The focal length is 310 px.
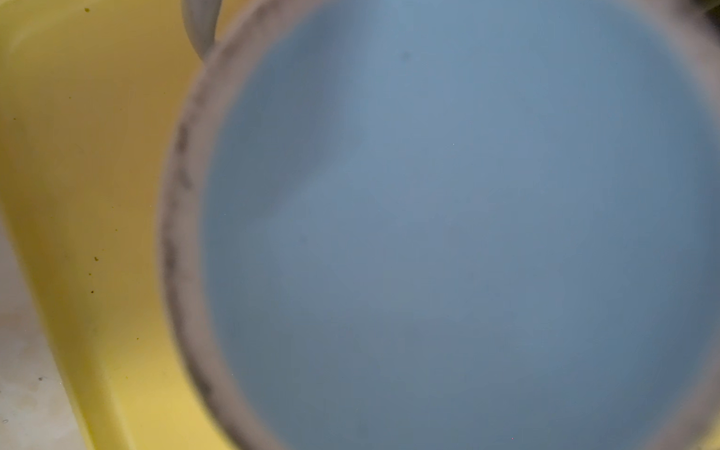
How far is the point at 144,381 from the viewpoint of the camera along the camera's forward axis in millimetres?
139

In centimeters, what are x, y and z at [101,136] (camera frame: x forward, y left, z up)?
(12.5, 11.0, 3.5)

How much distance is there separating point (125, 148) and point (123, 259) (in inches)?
1.76

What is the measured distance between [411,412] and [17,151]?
18.2 centimetres

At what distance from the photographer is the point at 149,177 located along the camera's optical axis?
5.01 inches

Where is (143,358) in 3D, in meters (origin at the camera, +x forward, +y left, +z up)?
(0.137, 0.096, -0.055)

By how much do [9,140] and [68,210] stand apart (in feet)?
0.120

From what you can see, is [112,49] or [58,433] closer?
[112,49]

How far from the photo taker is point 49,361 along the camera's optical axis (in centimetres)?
13.9

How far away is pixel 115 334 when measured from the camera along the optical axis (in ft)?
0.445

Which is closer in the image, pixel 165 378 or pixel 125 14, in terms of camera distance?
pixel 125 14

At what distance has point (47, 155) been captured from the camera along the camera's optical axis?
0.125 m

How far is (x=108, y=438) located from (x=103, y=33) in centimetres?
16.4

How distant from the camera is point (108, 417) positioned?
13.9 centimetres

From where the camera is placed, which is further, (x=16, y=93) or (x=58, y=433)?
(x=58, y=433)

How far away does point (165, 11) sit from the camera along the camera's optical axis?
0.118 m

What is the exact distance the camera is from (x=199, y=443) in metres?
0.143

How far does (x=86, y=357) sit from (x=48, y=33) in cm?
13.1

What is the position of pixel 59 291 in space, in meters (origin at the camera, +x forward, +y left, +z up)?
(0.131, 0.131, -0.027)

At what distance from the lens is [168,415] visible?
0.462 feet

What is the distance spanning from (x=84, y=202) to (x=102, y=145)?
2.5 cm
